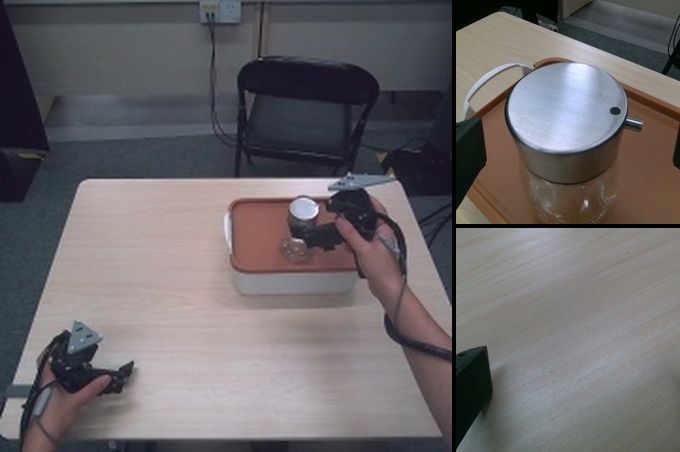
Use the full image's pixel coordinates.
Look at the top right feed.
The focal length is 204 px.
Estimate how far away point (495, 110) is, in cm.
21.9
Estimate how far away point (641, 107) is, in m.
0.213
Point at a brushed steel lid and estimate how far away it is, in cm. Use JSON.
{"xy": [566, 112], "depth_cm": 8.1}
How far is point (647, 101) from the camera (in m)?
0.210
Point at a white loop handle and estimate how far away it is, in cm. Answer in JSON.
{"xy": [489, 77], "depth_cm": 21.2}
